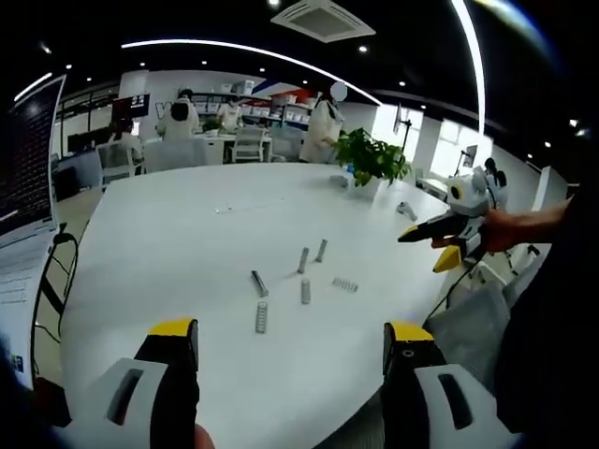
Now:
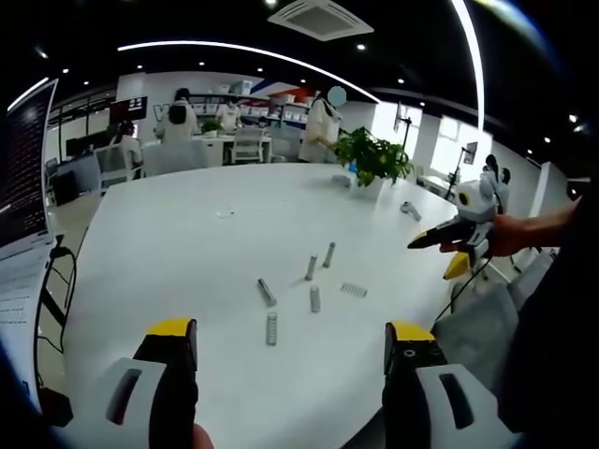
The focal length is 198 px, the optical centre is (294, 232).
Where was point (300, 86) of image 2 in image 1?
[302, 87]
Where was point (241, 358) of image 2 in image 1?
[231, 346]
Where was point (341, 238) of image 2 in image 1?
[335, 237]
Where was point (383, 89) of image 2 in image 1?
[384, 91]
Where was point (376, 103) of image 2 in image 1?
[377, 105]
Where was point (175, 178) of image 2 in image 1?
[175, 175]
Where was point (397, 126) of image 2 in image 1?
[397, 128]
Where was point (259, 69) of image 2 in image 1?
[261, 69]
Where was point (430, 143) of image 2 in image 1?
[431, 146]
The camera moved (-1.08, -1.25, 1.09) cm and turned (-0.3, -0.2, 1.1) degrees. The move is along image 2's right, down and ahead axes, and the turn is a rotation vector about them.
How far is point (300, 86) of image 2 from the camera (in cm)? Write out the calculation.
In image 1: (302, 87)
Lens distortion: too large to triangulate
Estimated depth: about 505.6 cm
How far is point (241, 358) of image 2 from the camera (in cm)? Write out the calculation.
In image 1: (231, 346)
Lens distortion: too large to triangulate
Estimated depth: about 22.3 cm
